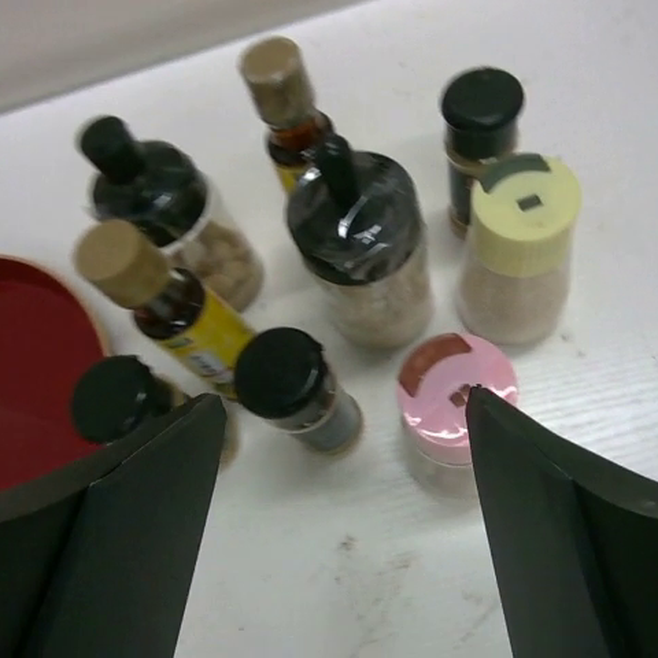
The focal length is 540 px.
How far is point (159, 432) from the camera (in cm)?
11.0
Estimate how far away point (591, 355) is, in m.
0.309
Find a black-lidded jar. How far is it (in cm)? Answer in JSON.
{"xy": [483, 102], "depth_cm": 26.2}
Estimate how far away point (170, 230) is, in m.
0.280
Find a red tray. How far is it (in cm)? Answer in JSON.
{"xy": [10, 339], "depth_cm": 38.6}
